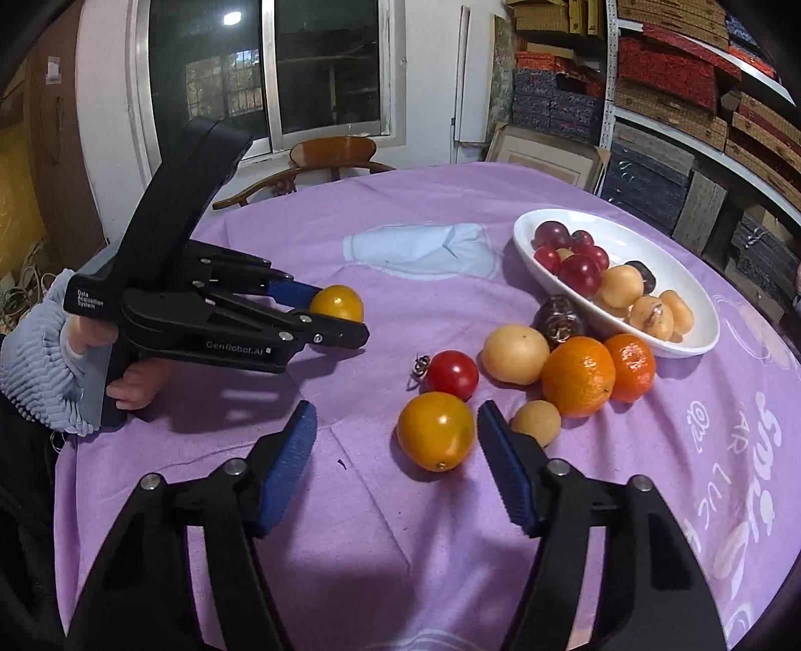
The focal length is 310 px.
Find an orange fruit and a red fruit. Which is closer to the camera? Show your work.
Orange fruit: pixel (435, 431), depth ~ 13.3 cm
Red fruit: pixel (452, 373), depth ~ 16.7 cm
Comparison: 13.3 < 16.7
Closer to the camera: orange fruit
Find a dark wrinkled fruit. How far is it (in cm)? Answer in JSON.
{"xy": [560, 321], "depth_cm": 19.2}
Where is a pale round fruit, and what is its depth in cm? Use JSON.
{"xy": [515, 353], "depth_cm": 17.6}
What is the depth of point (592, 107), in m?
0.930
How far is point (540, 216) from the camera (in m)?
0.326
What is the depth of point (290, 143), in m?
1.112
